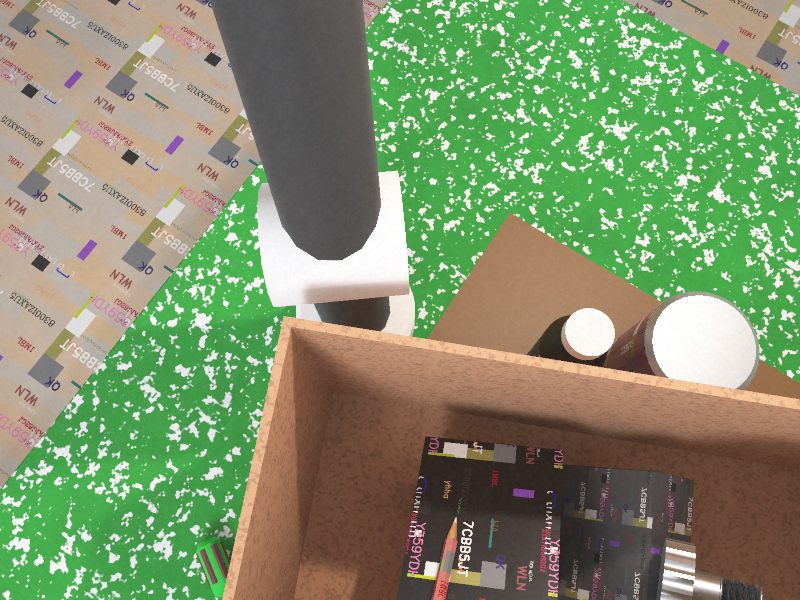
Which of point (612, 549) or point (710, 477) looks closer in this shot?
point (612, 549)

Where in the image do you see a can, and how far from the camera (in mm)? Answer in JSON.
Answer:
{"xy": [691, 342], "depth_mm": 476}

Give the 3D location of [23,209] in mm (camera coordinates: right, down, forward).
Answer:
(-674, -162, 1325)

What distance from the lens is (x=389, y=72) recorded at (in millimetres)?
657

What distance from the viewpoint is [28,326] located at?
4.155ft

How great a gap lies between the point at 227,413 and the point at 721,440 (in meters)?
0.358

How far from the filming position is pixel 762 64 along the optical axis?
54.67 inches

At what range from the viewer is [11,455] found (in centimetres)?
120.8

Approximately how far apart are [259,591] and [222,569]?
14.8cm

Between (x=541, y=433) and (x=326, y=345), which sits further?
(x=541, y=433)

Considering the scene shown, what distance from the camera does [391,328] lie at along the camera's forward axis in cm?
55.8

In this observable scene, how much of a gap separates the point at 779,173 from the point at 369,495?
43.4 cm

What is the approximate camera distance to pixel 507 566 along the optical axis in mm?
436

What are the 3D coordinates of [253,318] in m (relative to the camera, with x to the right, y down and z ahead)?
(-0.118, 0.015, 0.598)

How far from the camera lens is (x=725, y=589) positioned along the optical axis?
0.418 m

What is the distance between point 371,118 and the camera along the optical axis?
1.051ft

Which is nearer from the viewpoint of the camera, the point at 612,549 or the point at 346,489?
the point at 612,549

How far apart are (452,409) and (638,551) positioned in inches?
6.46
